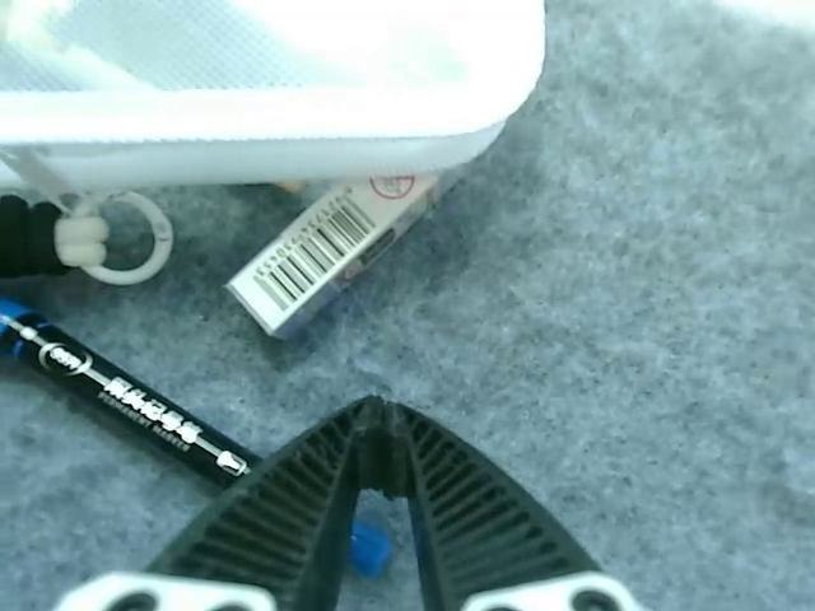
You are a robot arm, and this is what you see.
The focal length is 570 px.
Estimate the distance from the camera to the black marker.

12.7 centimetres

Can you tell how far the barcoded box is from the camera?

12.5 centimetres

Okay, and how long is the barcoded box?

4.5 centimetres

